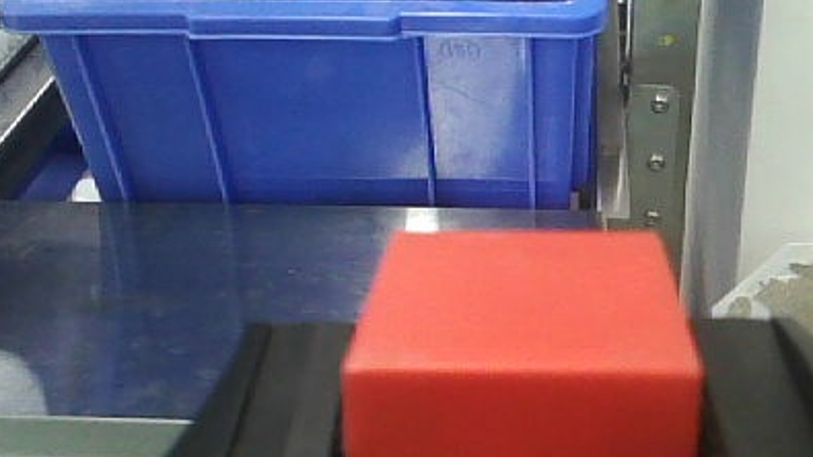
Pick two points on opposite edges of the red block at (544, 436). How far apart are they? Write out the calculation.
Real size ~ 3.0 cm
Opposite edges: (342, 436), (698, 436)
Size in pixels = 698 - 342 = 356 px
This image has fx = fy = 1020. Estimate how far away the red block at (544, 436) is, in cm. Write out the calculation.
Depth = focal length * real size / size in pixels = 1020 * 3.0 / 356 = 8.6 cm
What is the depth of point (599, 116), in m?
0.725
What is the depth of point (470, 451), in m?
0.087
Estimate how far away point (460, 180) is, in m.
0.644
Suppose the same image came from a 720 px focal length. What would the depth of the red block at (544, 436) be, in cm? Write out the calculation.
Depth = focal length * real size / size in pixels = 720 * 3.0 / 356 = 6.1 cm
